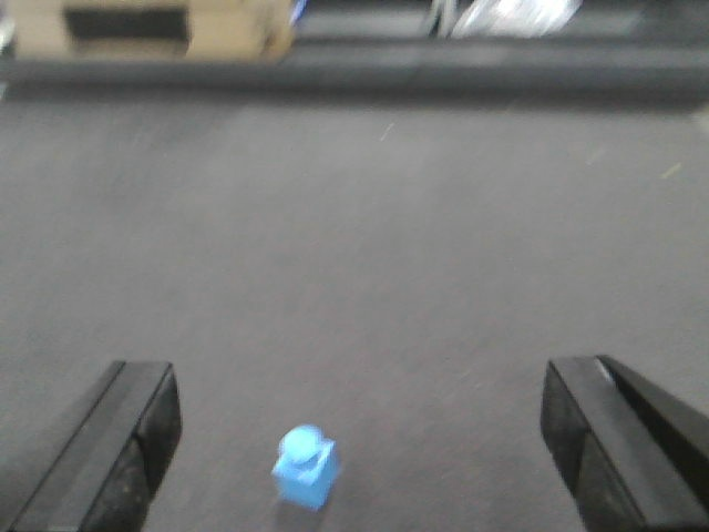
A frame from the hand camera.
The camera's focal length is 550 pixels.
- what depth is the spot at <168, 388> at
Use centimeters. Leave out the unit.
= 11.0
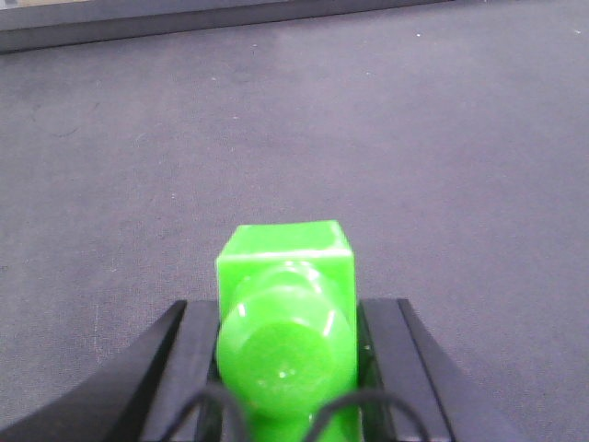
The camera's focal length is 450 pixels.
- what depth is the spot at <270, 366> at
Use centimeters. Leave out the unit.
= 9.5
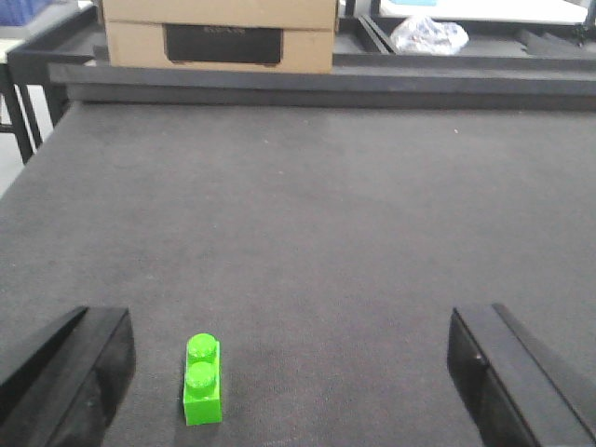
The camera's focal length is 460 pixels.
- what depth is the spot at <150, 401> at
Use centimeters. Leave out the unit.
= 42.2
